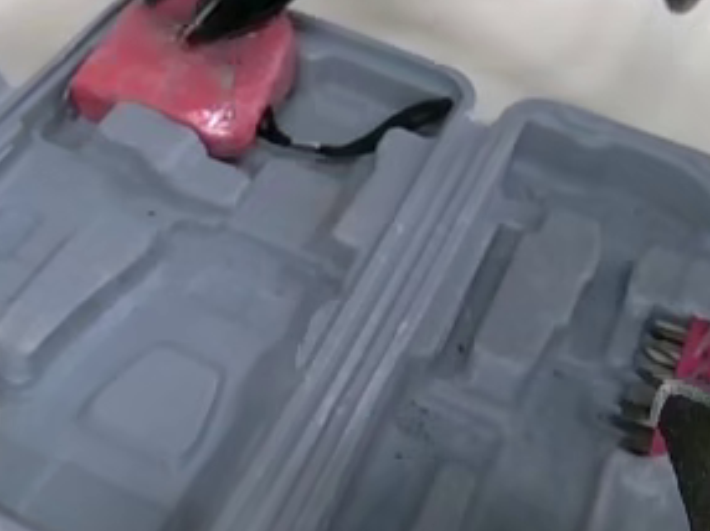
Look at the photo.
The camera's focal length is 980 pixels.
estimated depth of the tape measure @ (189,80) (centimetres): 29.3
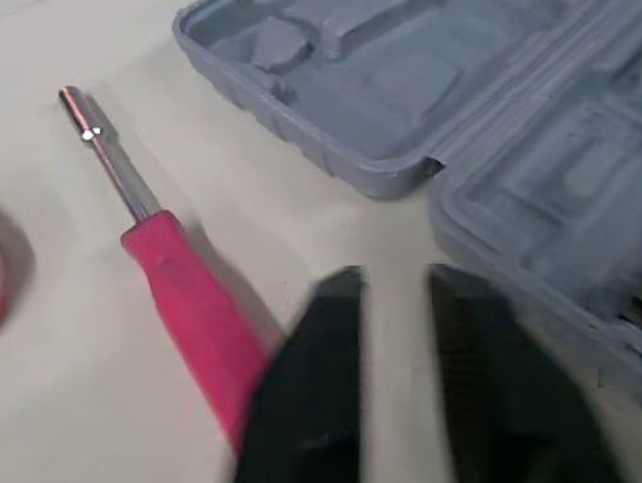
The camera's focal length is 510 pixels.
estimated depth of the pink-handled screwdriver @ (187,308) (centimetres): 13.6
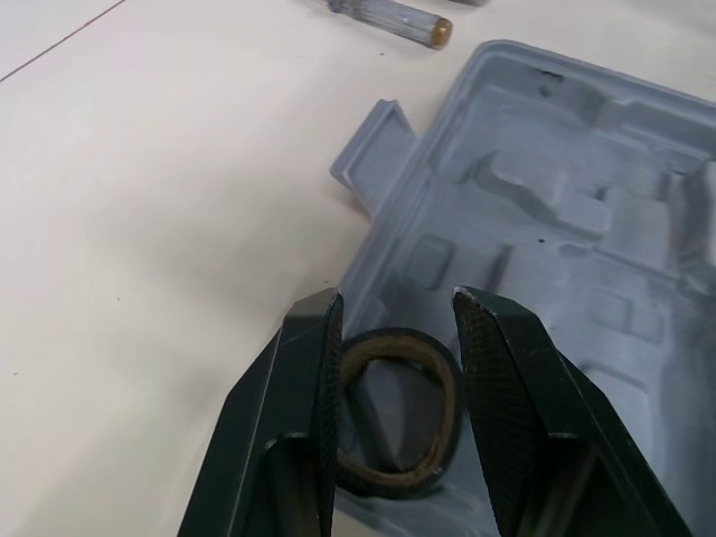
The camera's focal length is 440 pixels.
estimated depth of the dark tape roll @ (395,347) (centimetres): 12.6
